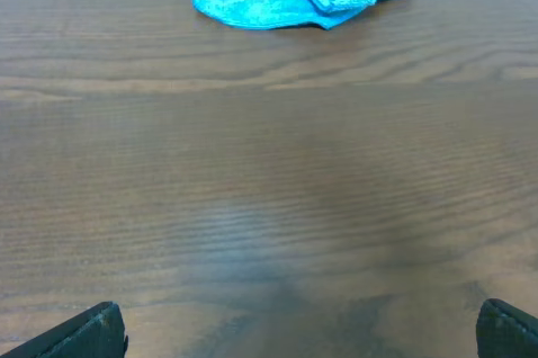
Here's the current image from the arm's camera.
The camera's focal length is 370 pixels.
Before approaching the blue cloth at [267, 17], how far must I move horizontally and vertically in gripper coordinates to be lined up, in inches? Move the gripper 1.1 in to the left and 3.2 in up.
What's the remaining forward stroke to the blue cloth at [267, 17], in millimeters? 306 mm in the pointing direction.
